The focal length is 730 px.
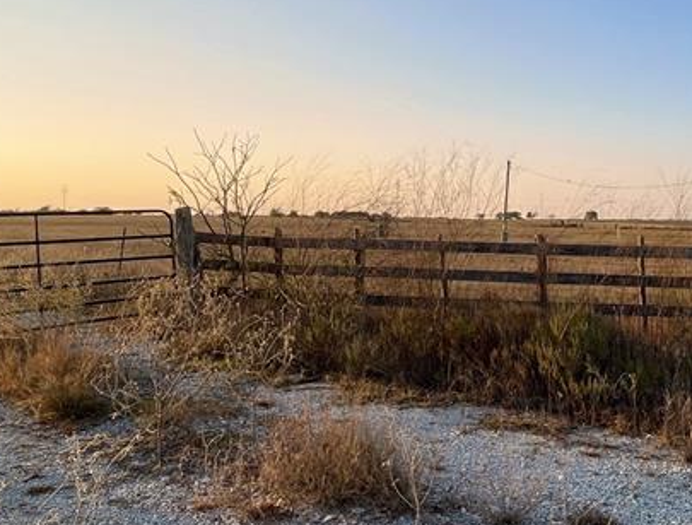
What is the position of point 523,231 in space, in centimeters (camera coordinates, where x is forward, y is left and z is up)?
(1282, -324, 52)

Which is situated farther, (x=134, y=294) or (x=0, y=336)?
(x=134, y=294)

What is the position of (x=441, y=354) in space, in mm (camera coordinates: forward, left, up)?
(7825, -1071, -996)

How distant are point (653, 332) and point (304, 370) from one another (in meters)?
3.79

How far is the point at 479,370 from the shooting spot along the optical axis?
7357 millimetres

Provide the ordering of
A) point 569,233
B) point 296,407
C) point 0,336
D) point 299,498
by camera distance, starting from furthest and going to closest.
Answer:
point 569,233, point 0,336, point 296,407, point 299,498

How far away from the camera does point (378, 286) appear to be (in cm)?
910

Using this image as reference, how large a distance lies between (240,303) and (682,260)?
5.50 meters

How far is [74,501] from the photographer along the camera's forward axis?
5.18 m

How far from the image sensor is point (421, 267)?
881 cm

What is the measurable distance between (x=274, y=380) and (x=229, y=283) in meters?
2.54

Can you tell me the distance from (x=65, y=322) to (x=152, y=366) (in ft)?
6.20

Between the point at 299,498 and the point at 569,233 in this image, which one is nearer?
the point at 299,498

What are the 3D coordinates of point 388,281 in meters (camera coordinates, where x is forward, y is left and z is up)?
(9.05, -0.60, -0.24)

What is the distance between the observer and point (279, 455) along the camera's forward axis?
5011mm

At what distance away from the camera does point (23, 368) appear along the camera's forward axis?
24.7 feet

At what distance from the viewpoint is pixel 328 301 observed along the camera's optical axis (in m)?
9.15

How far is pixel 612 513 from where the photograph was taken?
13.8 feet

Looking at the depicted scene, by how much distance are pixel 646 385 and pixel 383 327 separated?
3.12m

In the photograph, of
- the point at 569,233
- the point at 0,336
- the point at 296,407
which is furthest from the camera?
the point at 569,233

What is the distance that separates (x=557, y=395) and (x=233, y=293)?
4.83 metres

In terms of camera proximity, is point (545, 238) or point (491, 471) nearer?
point (491, 471)

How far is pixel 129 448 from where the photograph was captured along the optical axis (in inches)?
208
